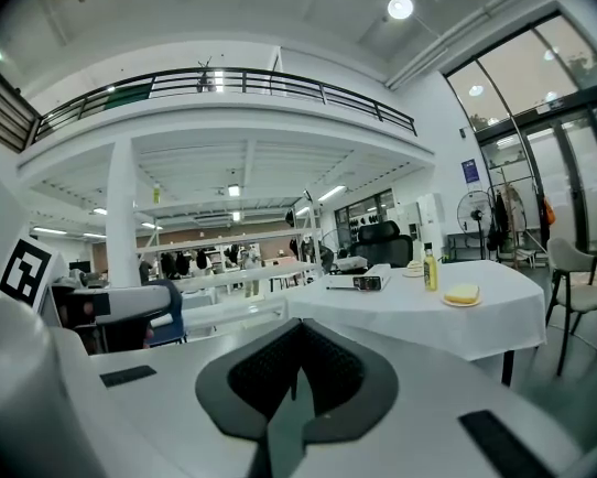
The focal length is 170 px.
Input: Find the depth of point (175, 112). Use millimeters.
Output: Approx. 1329mm
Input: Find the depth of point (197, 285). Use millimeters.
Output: Approx. 1427mm
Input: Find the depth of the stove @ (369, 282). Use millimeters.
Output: Approx. 737mm
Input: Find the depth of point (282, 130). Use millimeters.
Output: Approx. 1761mm
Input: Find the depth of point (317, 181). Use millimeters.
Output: Approx. 4292mm
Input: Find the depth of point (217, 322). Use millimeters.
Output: Approx. 1486mm
